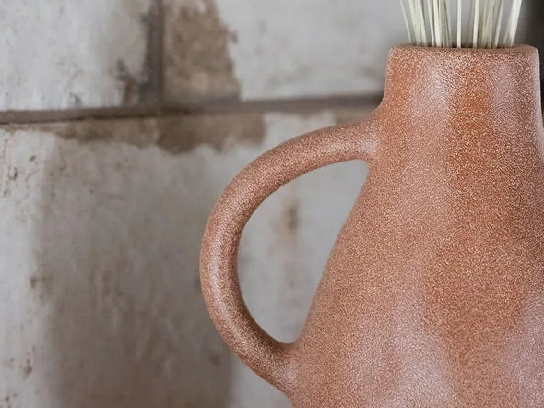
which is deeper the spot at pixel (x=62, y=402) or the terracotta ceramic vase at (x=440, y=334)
The spot at pixel (x=62, y=402)

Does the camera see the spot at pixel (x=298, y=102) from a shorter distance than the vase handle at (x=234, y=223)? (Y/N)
N

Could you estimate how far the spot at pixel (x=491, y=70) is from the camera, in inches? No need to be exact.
About 26in

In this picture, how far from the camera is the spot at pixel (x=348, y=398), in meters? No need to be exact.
About 0.64m

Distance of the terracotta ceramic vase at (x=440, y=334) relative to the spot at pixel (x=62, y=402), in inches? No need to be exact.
About 7in

